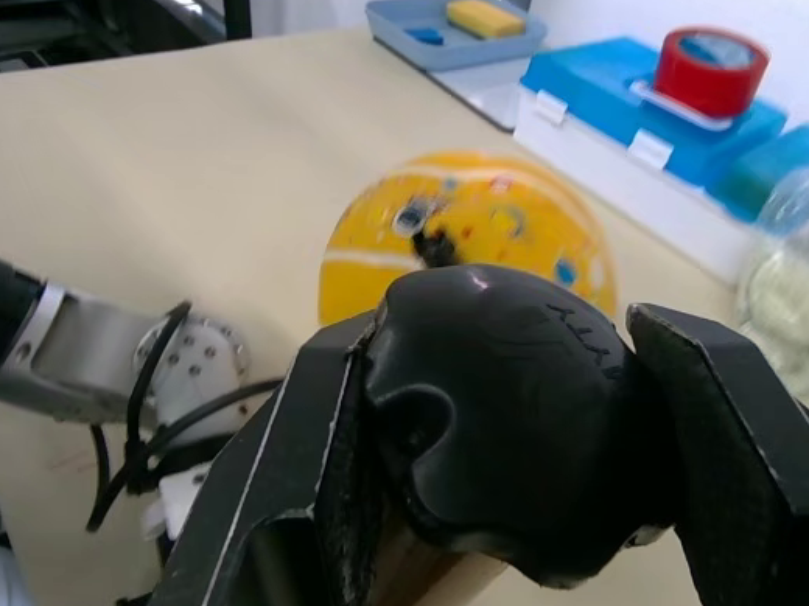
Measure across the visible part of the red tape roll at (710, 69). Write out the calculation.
Physical size: about 9.1 cm
Edges: (663, 50), (757, 89)
Apparent size = sqrt((757 - 663)^2 + (89 - 50)^2) = 102 px
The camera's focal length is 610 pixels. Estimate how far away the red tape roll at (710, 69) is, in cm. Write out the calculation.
Depth = focal length * physical size / apparent size = 610 * 9.1 / 102 = 54.4 cm
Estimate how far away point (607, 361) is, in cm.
7.7
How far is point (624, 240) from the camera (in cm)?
55.4
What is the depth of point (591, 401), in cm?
7.2
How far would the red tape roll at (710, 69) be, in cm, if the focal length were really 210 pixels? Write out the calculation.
Depth = focal length * physical size / apparent size = 210 * 9.1 / 102 = 18.7 cm
